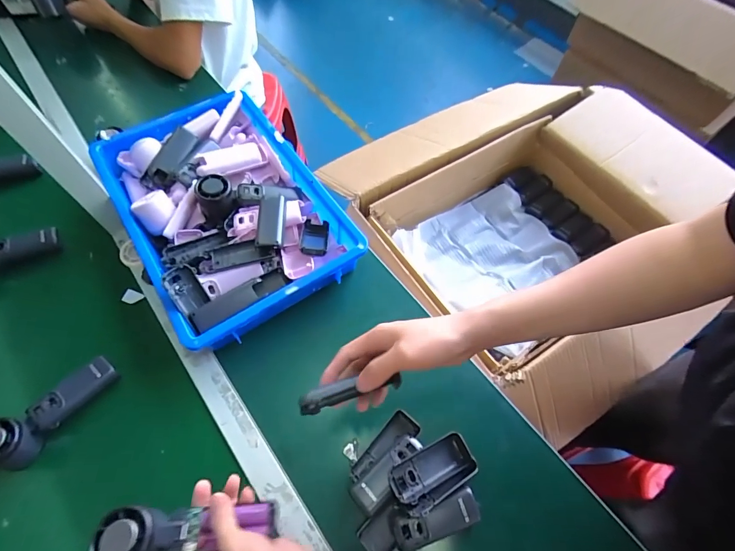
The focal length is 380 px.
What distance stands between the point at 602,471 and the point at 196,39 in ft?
4.39

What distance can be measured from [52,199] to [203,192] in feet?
1.43

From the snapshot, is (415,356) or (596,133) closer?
(415,356)

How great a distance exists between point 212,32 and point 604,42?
1.50m

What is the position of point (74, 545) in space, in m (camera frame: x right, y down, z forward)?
(-0.404, 0.371, 0.520)

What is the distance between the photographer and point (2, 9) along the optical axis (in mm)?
894

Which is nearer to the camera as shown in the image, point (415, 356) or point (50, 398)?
point (415, 356)

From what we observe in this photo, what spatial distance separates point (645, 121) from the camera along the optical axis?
2.612ft

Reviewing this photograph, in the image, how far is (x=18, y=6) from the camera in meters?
0.89

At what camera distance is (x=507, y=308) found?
368mm

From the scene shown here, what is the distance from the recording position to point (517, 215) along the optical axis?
0.89 meters

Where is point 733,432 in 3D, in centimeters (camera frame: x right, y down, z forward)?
(33.3, 14.2, 34.9)

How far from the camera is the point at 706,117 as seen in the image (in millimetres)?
1365

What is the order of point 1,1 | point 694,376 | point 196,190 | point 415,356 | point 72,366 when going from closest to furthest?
point 415,356 < point 694,376 < point 196,190 < point 72,366 < point 1,1

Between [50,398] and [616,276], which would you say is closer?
[616,276]

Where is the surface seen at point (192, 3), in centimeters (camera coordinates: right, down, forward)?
(-35.2, -54.6, 75.0)

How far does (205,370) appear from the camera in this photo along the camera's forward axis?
1.804 ft

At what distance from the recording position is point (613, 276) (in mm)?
367

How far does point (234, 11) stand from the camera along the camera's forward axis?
0.91 meters

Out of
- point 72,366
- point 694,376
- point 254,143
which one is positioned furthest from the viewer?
point 72,366

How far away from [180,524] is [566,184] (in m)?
0.96

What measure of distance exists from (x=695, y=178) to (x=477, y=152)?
0.43 metres

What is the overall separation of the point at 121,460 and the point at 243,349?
9.64 inches
